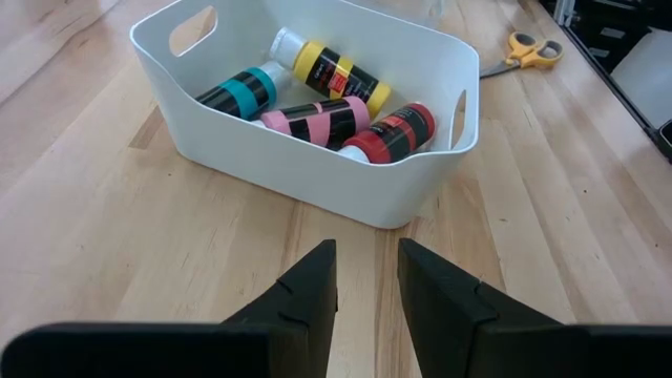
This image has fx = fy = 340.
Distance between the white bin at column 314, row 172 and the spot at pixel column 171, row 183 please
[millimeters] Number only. 97
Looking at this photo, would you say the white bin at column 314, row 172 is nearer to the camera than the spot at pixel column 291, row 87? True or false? true
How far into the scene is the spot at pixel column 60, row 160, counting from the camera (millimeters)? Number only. 215
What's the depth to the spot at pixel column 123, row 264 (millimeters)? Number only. 181
